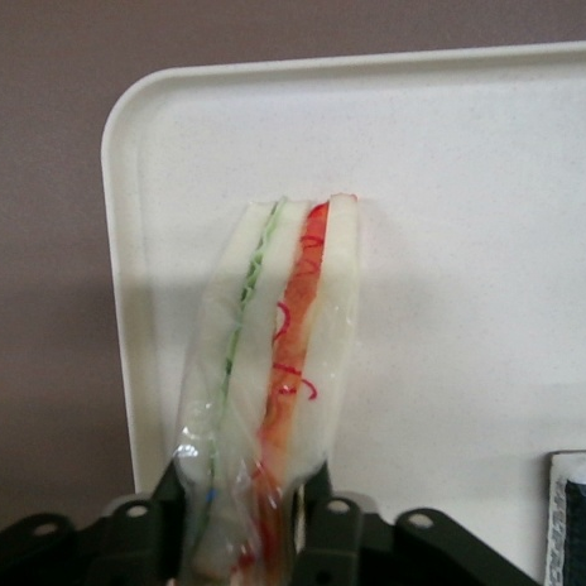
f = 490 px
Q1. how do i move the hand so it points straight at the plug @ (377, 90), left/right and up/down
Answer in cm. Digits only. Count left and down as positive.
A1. No plug in view.

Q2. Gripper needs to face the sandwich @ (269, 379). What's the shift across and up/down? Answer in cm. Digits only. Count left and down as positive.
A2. [0, -3]

